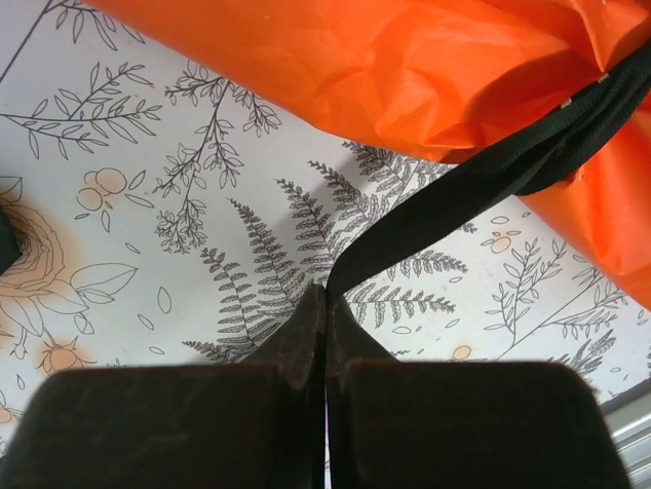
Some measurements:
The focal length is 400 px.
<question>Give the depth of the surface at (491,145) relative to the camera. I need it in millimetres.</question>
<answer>106 mm</answer>
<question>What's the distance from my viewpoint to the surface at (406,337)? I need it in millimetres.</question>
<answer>177 mm</answer>
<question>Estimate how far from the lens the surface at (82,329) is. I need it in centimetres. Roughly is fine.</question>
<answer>16 cm</answer>
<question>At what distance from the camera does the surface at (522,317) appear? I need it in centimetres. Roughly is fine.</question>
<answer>18 cm</answer>
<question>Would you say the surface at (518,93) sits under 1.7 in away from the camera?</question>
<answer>no</answer>
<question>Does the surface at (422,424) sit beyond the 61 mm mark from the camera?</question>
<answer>no</answer>
